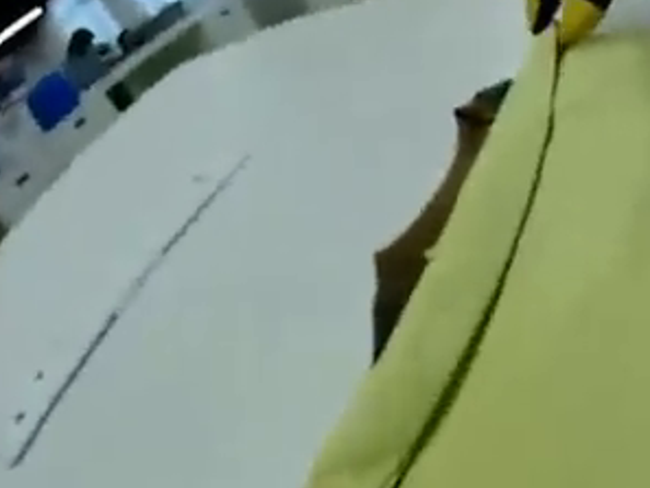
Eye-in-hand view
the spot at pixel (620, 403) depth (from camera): 107 mm
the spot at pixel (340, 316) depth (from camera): 192 mm
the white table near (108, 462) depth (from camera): 186 mm
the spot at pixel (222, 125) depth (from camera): 461 mm
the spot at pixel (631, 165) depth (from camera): 172 mm
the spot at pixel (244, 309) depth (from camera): 224 mm
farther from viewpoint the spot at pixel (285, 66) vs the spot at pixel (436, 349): The spot at pixel (285, 66)
